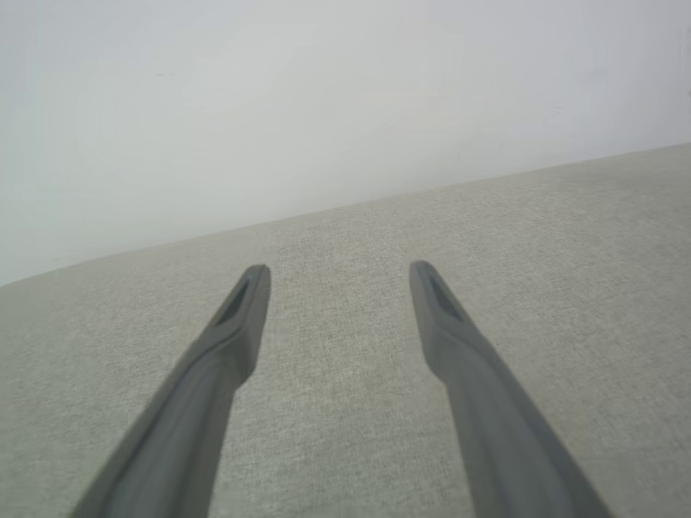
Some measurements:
Query: Farther one, the point at [545, 198] or the white wall at [257, 108]?
Result: The white wall at [257, 108]
Query: Estimate depth: the point at [626, 384]. [m] Roughly is fine.
Result: 0.17 m
Query: If you stretched a string from the white wall at [257, 108] straight to the point at [646, 47], how long would it be, in m? Roughly is fine.
Result: 0.62 m
Query: Is it more than 0.74 m from the camera to the point at [402, 141]? (yes/no)
Result: No
Query: Which is at less depth: the point at [204, 369] or the point at [407, 482]?
Result: The point at [204, 369]
